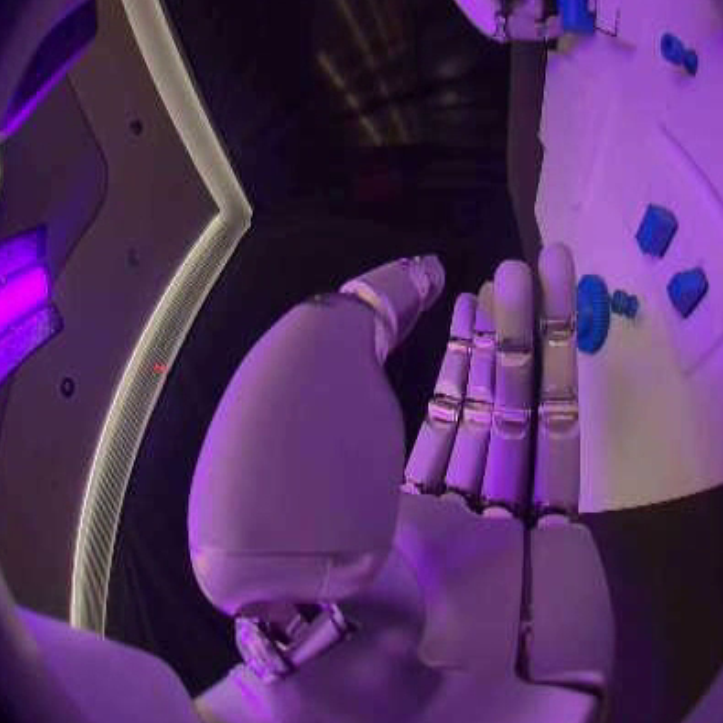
Depth-wise, the spot at pixel (562,209) exceeds the spot at pixel (588,251) by 4.0 cm.
Seen from the camera, of the spot at pixel (546,105) and the spot at pixel (339,207) the further one is the spot at pixel (339,207).
The distance from the camera to the spot at pixel (171,414) is 97.9 cm.
